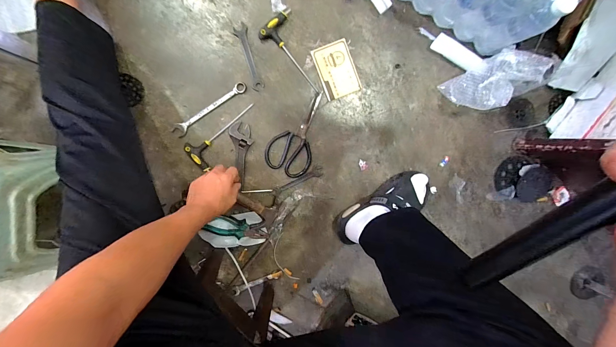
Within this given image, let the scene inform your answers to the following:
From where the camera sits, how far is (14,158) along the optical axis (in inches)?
19.62

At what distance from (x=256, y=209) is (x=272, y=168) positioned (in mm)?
115

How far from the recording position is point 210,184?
514 millimetres

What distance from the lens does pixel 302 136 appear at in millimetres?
670

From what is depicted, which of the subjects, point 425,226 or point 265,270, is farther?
point 265,270

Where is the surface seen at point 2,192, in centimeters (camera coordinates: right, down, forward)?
(-53.0, 3.4, 45.0)

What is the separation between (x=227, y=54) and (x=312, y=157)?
12.92 inches

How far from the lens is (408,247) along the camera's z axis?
541 mm

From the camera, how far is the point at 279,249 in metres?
0.716

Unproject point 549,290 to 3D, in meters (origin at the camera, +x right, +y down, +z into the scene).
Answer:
(0.745, 0.360, 0.799)

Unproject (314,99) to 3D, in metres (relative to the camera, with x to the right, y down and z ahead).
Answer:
(0.017, -0.188, 0.658)

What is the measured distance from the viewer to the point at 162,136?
64.4 cm

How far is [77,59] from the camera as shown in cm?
47.4

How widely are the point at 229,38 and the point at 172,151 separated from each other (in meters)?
0.312

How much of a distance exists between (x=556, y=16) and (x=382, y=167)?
17.04 inches

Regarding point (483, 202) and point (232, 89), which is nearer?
point (232, 89)

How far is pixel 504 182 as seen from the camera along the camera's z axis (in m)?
0.720

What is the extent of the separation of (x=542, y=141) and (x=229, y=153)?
0.772 m

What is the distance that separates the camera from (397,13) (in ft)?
2.121

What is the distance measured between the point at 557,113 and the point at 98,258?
1021 millimetres
